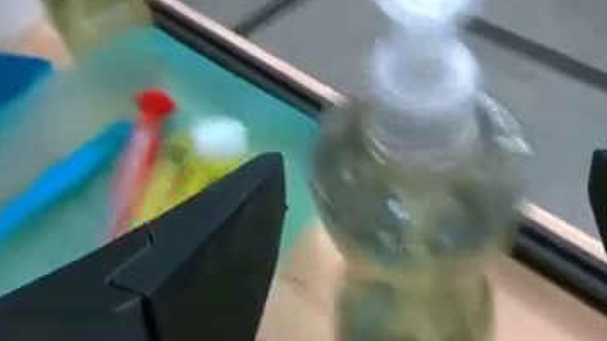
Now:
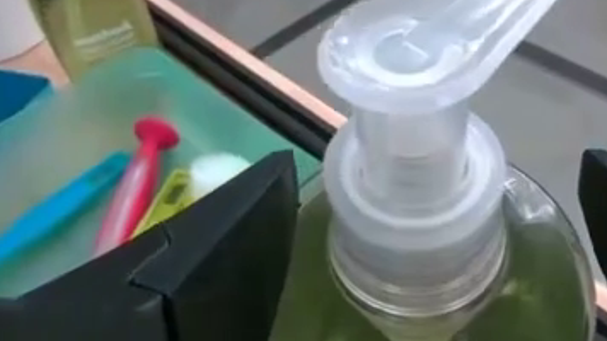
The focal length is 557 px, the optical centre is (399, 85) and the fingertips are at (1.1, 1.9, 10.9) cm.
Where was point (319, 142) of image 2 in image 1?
[310, 108]
